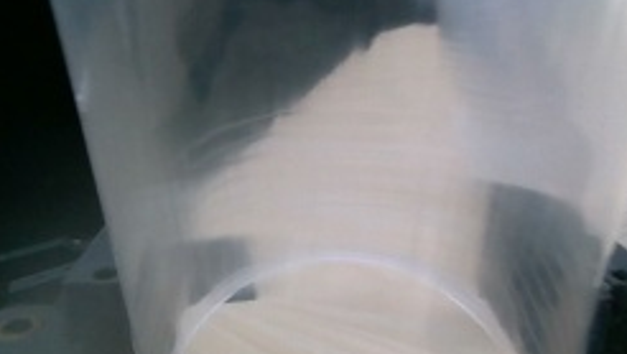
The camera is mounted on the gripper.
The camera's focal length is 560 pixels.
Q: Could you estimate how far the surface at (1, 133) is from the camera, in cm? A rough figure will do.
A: 111
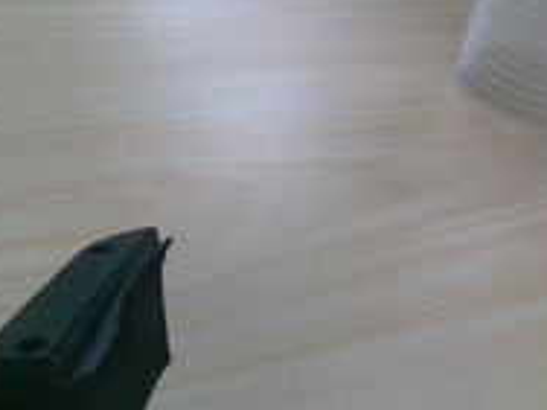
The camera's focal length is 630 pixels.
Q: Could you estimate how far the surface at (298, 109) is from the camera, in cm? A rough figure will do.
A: 24
